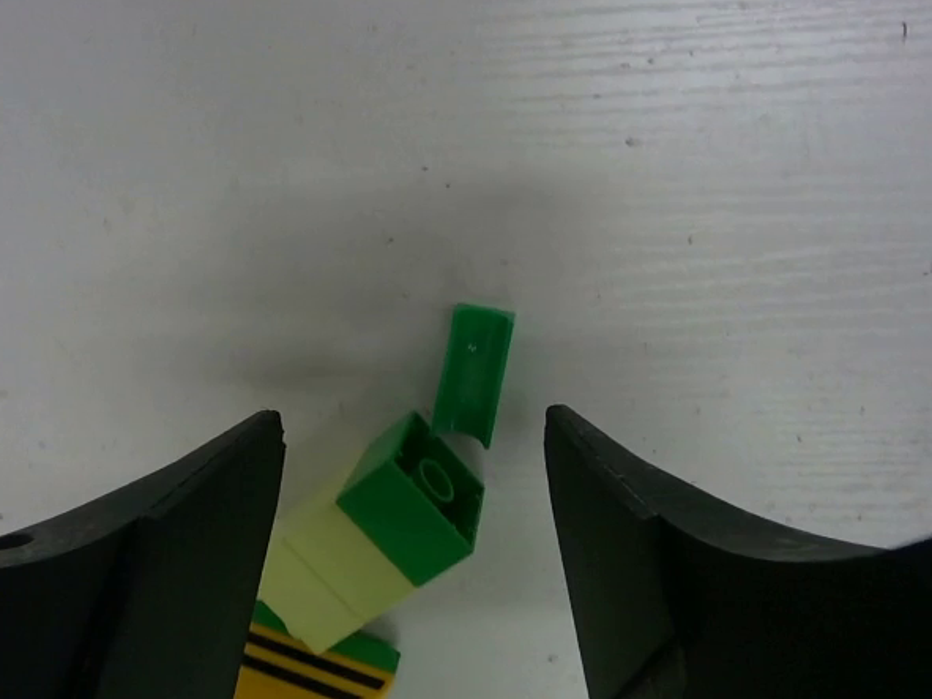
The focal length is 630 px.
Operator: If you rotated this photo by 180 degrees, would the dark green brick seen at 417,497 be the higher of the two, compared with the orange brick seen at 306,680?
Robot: no
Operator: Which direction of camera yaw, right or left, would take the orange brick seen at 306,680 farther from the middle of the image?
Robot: right
